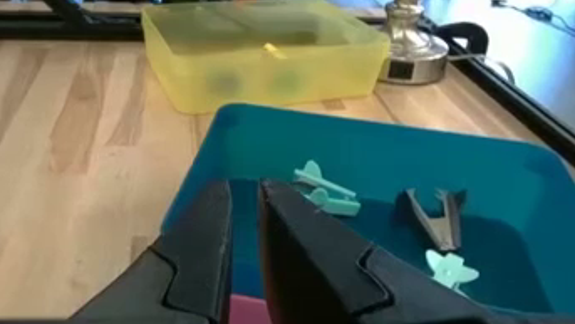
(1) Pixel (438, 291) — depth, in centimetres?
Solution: Pixel (438, 291) sits about 6.8 cm away.
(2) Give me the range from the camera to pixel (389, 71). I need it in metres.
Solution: Roughly 0.681 m.
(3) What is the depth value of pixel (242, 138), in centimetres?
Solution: The camera is 45.4 cm from pixel (242, 138).
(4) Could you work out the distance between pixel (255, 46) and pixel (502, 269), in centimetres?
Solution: Around 44.7 cm.
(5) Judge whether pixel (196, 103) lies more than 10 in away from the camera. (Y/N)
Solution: Y
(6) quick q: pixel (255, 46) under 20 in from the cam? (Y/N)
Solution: N
